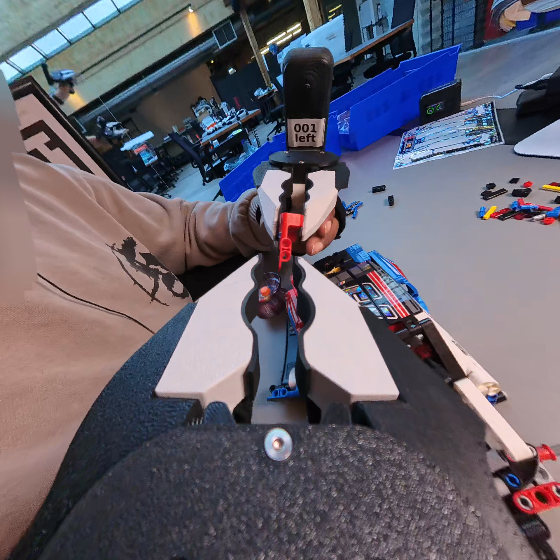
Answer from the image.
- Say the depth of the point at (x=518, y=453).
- approx. 11.2 cm
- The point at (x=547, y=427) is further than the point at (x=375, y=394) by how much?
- approx. 8.1 cm
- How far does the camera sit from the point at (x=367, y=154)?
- approx. 57.5 cm
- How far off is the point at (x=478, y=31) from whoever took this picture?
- approx. 348.7 cm
